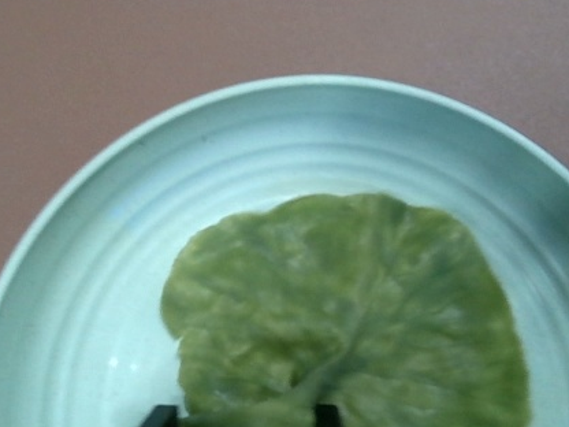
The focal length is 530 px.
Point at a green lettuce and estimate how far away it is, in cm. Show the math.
Position in the image: (359, 303)
Edge pixels: (183, 421), (500, 288)
Size in pixels = sqrt((500 - 183)**2 + (421 - 288)**2) = 344 px
Actual size ~ 10.5 cm
Depth = focal length * actual size / size in pixels = 530 * 10.5 / 344 = 16.2 cm
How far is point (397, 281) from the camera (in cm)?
16.5
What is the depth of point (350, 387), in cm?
15.5
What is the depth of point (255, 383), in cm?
15.6
